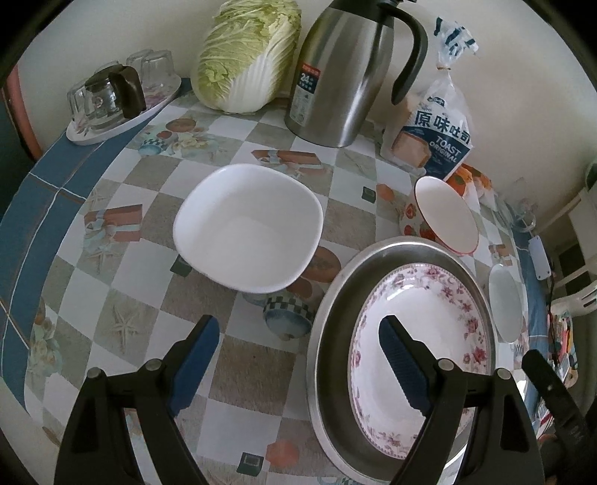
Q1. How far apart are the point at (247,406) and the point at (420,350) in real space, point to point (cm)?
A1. about 15.7 cm

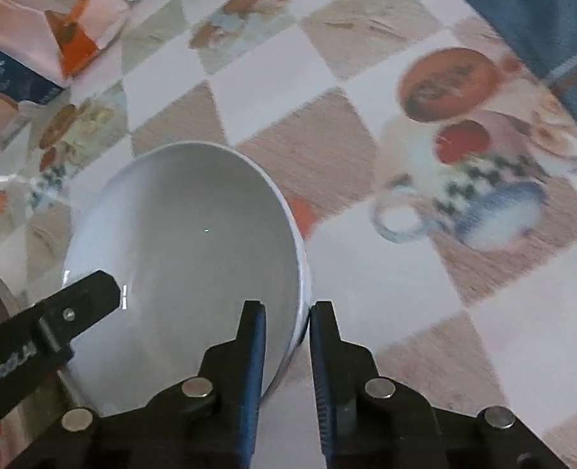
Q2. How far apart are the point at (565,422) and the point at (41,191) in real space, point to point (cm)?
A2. about 37.1 cm

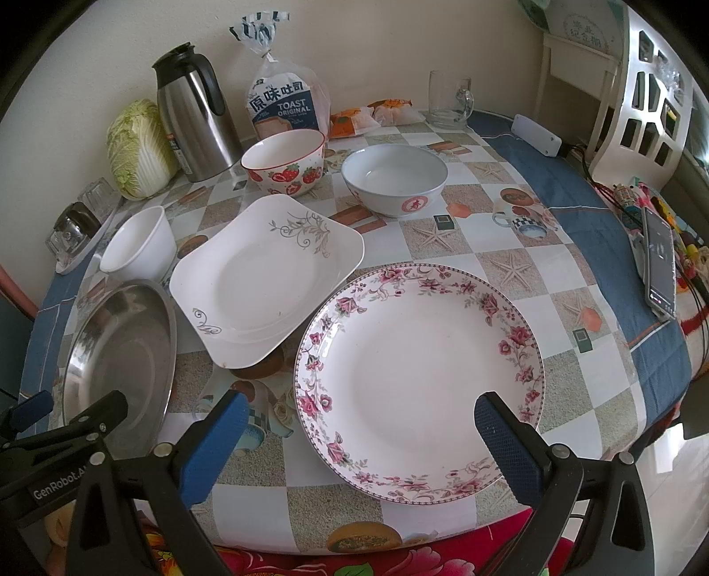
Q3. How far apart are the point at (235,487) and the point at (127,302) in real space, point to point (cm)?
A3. about 26.6 cm

